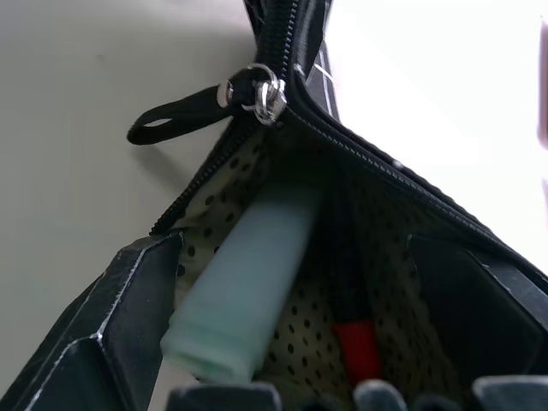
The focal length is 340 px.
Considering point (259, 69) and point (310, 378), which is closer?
point (259, 69)

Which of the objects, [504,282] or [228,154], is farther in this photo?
[228,154]

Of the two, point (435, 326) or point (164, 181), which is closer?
point (435, 326)

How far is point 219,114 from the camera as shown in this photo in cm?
8.9

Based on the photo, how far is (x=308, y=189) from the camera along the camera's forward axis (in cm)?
10.5

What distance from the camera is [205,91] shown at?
9.5 cm

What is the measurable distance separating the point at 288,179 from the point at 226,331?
0.163 feet

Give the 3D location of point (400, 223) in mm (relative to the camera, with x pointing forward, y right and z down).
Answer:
(93, 36, 5)

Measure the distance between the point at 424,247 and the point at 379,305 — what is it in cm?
3.6

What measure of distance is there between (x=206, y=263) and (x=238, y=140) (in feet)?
0.12

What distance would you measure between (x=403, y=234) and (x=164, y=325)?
0.220 feet

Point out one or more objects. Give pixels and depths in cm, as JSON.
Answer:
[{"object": "red marker", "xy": [351, 338], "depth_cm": 11.4}, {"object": "zipper pull strap", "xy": [175, 116], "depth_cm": 10.7}, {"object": "highlighter", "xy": [245, 288], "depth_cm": 8.0}]

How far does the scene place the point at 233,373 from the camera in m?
0.07

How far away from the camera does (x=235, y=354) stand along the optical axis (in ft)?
0.23

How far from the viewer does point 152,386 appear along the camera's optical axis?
71 millimetres

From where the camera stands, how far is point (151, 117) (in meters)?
0.11

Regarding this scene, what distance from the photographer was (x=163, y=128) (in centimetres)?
11.9

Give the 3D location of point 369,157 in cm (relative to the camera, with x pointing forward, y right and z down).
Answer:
(7.5, 2.2, -1.1)
